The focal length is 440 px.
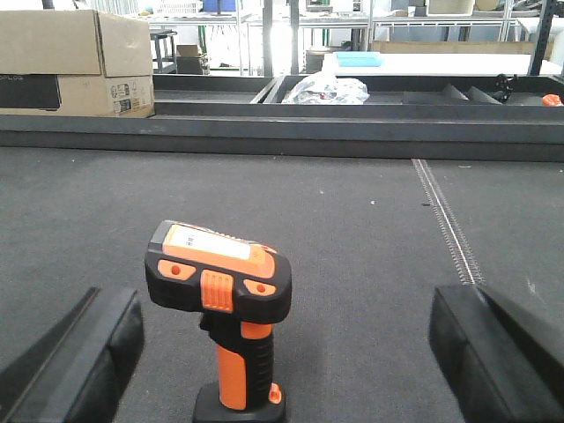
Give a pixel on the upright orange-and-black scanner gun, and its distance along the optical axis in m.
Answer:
(225,292), 0.289 m

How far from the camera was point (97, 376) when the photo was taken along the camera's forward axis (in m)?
0.084

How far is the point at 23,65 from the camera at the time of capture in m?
0.961

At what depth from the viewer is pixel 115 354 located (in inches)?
3.64

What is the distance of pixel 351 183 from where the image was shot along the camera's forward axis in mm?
820

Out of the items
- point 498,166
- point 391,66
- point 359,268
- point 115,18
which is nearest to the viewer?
point 359,268

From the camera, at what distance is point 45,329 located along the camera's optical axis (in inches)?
19.25

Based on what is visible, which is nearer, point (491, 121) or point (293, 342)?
point (293, 342)

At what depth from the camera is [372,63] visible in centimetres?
218.7

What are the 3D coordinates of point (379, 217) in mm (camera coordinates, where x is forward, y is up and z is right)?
(704, -31, 157)

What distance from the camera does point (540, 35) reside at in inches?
70.30

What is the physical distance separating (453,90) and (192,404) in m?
1.658

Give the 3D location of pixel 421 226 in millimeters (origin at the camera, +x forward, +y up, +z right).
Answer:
(675, -45, 215)

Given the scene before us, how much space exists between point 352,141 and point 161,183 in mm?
399

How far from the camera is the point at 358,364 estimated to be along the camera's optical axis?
0.437 metres

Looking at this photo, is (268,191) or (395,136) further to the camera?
(395,136)

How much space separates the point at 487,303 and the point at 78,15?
101.3cm
